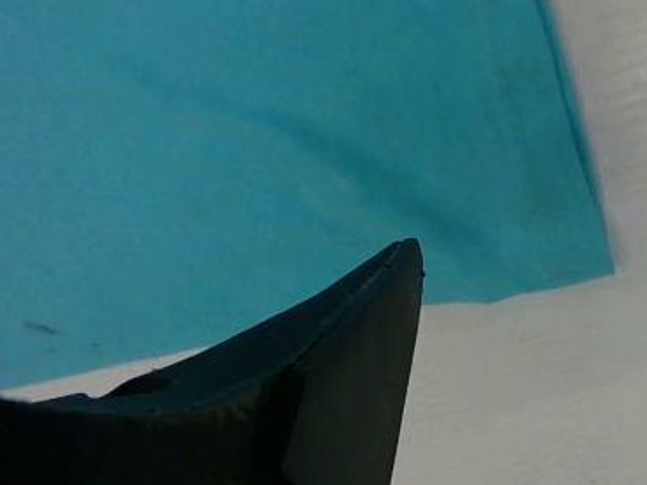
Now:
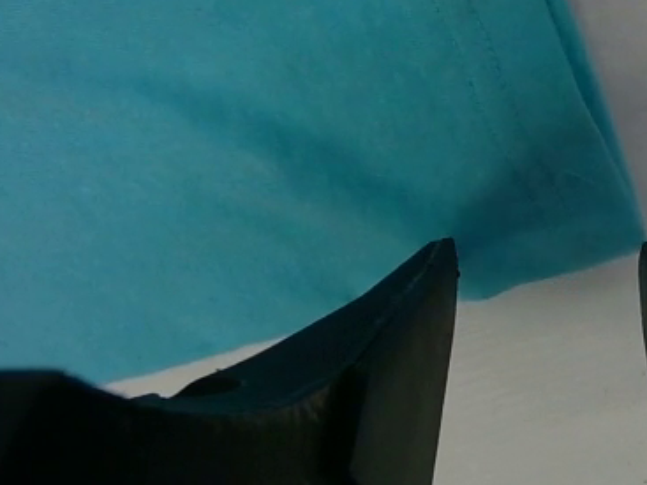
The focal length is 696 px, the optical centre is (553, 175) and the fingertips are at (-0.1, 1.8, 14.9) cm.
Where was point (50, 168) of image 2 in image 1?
[188, 171]
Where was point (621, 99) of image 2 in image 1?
[603, 163]
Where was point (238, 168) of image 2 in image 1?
[327, 185]
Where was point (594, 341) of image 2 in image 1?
[562, 351]
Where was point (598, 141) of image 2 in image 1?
[585, 191]
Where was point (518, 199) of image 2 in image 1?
[523, 229]
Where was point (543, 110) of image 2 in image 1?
[549, 165]
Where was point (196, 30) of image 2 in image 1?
[320, 85]
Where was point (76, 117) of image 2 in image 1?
[220, 135]
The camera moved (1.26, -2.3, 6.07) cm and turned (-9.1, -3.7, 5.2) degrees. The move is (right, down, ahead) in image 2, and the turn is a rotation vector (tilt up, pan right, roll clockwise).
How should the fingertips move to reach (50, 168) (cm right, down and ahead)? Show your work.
In image 1: (188, 171)
Lens distortion: small
With the camera's turn undone = (188, 171) rotated by (9.1, 3.7, -5.2) degrees = (236, 92)
Disparity in x = 236 - 50 = 186 px
Pixels from centre = 236 - 553 = -317 px
Depth = (focal length * move right - pixels from centre * move ahead) / disparity = (696 * 1.26 - (-317) * 6.07) / 186 = (876.96 - (-1924.19)) / 186 = 2801.15 / 186 = 15.1 cm
Right of the camera ~ -11.1 cm
Down from the camera ~ -0.1 cm
Offset = (right, down, depth) - fingertips = (-11.1, -0.1, 15.1) - (-0.1, 1.8, 14.9) = (-11.0, -1.9, 0.2) cm
Between the fingers? no
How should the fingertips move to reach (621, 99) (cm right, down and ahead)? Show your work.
In image 1: (603, 163)
Lens distortion: small
With the camera's turn undone = (603, 163) rotated by (9.1, 3.7, -5.2) degrees = (643, 44)
Disparity in y = 44 - 99 = -55 px
Pixels from centre = 44 - 175 = -131 px
Depth = (focal length * move down - pixels from centre * move ahead) / disparity = (696 * (-2.3) - (-131) * 6.07) / (-55) = (-1600.8 - (-795.17)) / (-55) = -805.63 / (-55) = 14.6 cm
Right of the camera = (x - centre x) * depth / focal length = (621 - 553) * 14.6 / 696 = 1.4 cm
Down from the camera = (y - centre y) * depth / focal length = (99 - 175) * 14.6 / 696 = -1.6 cm
Offset = (right, down, depth) - fingertips = (1.4, -1.6, 14.6) - (-0.1, 1.8, 14.9) = (1.5, -3.4, -0.3) cm
Between the fingers? no
